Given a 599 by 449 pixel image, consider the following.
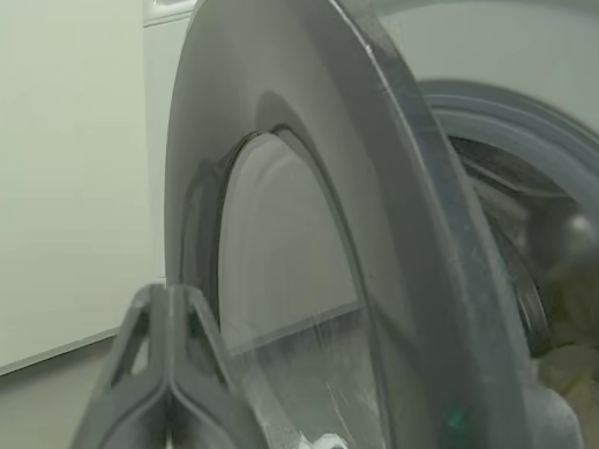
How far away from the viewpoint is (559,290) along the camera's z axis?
0.377 metres

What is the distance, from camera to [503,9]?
1.202ft

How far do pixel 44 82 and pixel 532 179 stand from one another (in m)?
1.034

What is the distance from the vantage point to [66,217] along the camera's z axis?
3.872 feet

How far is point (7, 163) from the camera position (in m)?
1.078

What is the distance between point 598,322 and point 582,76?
13.5 centimetres

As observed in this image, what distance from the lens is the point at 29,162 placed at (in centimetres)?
111.3

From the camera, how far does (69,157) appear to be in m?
1.177

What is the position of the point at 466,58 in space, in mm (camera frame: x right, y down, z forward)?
(94, -96, 383)

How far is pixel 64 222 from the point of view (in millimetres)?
1176

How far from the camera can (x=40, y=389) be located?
1.189m

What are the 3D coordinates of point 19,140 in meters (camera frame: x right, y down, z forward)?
(-0.566, -0.182, 1.093)

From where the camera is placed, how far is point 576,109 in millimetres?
354

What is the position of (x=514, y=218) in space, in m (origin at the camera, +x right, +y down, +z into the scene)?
(0.124, -0.002, 0.384)
